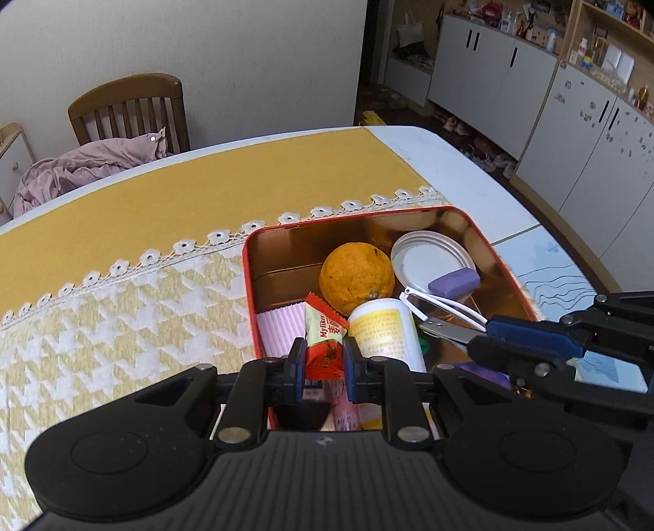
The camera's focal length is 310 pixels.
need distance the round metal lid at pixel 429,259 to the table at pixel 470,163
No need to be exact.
28 centimetres
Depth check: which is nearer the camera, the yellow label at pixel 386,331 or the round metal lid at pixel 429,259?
the yellow label
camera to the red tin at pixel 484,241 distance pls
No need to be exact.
22 centimetres
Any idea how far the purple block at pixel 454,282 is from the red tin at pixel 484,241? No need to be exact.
5 centimetres
